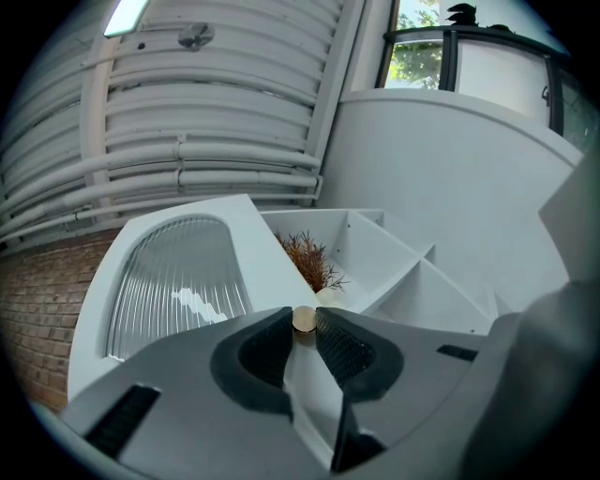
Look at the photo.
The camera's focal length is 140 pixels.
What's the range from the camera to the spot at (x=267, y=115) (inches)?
39

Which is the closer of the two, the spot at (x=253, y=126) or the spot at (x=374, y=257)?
spot at (x=374, y=257)

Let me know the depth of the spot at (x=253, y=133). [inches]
40

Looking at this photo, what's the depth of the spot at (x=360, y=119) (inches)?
34

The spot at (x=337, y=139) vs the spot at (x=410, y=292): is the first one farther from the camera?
yes

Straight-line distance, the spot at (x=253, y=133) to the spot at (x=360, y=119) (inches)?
34

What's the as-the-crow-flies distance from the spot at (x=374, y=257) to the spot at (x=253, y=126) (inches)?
51

